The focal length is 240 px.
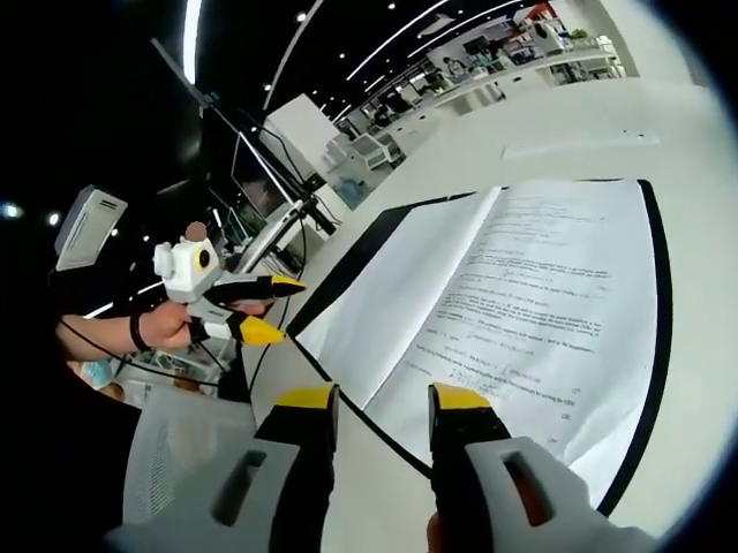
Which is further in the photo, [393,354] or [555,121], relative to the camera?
[555,121]

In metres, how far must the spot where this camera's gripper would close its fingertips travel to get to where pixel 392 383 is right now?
0.07

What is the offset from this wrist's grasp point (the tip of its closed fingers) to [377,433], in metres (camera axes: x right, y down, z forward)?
(-0.005, 0.060, 0.042)

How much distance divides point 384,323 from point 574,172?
0.993 ft

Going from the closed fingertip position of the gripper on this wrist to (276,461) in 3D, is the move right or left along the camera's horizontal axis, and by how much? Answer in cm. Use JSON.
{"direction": "left", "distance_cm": 3.2}

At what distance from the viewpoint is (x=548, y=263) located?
161 millimetres

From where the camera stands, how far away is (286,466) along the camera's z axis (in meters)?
0.05

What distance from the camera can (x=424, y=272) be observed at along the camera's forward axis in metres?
0.26

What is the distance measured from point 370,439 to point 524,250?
0.20 m

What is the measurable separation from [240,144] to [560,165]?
67.3 centimetres

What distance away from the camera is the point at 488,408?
0.08 metres

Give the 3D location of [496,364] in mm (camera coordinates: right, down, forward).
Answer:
(77, 55, 140)

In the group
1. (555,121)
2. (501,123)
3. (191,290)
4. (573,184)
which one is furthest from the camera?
(501,123)

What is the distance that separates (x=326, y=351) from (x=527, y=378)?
226 millimetres

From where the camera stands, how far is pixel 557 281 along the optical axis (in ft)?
0.48

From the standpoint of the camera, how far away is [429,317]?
0.21 m

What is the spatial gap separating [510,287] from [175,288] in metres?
0.35

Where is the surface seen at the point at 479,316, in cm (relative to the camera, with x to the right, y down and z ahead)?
(7.8, 2.7, 17.6)

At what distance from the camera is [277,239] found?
1.789 ft

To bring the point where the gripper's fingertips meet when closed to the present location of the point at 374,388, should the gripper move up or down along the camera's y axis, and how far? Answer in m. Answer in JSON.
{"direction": "down", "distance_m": 0.030}

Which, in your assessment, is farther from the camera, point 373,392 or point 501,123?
point 501,123

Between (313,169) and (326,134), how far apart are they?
807 millimetres

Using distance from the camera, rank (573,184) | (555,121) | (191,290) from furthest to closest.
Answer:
(555,121) > (191,290) > (573,184)

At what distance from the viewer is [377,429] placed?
171 millimetres

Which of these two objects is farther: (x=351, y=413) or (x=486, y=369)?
(x=351, y=413)

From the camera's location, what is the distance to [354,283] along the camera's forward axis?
0.37 meters

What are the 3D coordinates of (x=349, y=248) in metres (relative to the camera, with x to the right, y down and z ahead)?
(-0.058, -0.068, 0.491)
